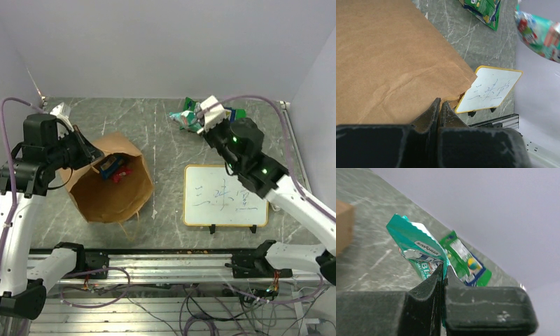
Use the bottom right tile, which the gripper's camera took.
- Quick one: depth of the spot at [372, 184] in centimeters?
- 60.6 centimetres
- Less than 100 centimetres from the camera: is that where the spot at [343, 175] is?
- yes
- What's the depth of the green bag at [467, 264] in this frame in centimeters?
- 52.7 centimetres
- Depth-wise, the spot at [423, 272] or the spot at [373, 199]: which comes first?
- the spot at [423, 272]
